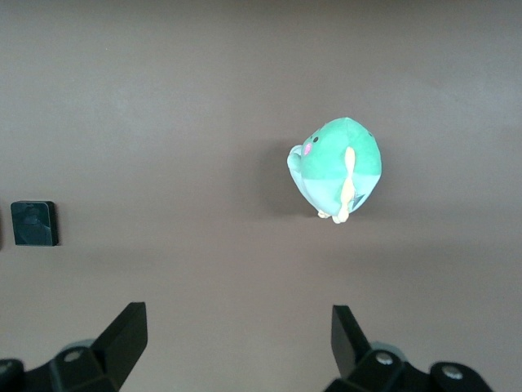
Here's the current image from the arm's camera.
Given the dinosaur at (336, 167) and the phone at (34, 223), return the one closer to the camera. the dinosaur
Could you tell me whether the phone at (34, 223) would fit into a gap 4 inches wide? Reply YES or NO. YES
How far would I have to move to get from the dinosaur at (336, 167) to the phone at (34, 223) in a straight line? 21.8 inches
